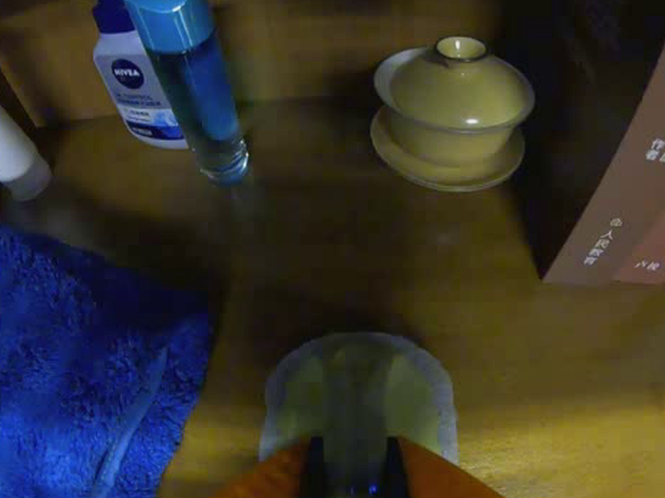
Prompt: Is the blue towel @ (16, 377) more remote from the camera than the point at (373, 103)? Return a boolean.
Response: False

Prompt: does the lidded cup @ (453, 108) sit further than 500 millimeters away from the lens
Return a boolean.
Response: False

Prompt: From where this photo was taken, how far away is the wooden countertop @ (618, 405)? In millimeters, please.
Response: Around 172 millimeters

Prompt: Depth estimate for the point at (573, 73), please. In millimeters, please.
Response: Around 170 millimeters

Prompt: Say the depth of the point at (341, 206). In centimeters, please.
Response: Around 25.3 centimeters

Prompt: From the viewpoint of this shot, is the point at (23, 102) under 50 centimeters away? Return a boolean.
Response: True

